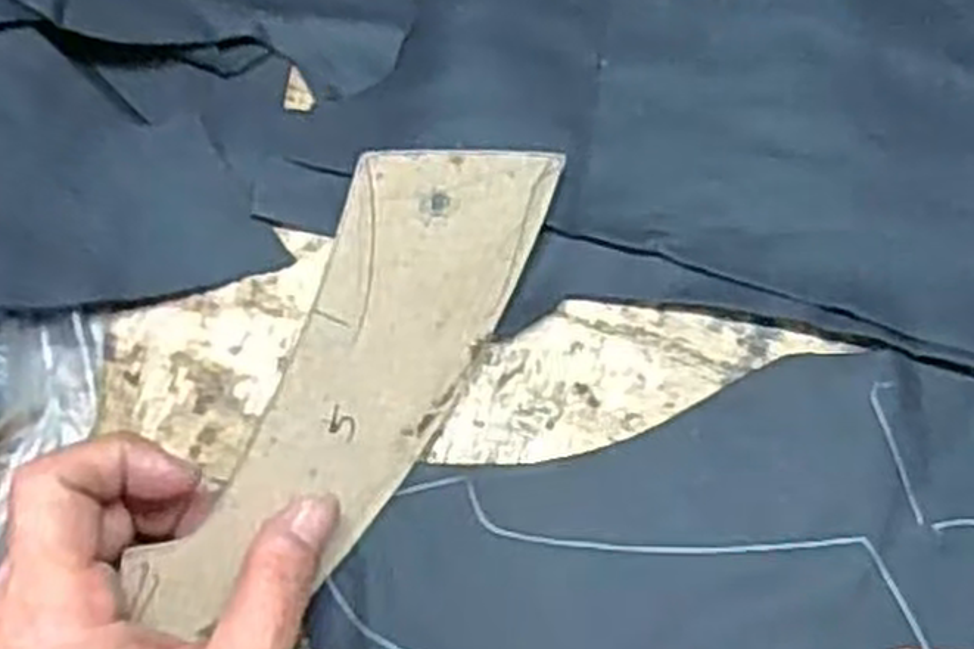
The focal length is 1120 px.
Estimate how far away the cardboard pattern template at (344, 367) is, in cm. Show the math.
Edge pixels: (485, 152), (195, 638)
Real size ≈ 15.8 cm
Size in pixels = √((485 − 195)² + (638 − 152)²) = 566 px
Distance from the camera = focal length × real size ÷ size in pixels = 1120 × 15.8 ÷ 566 = 31.3 cm
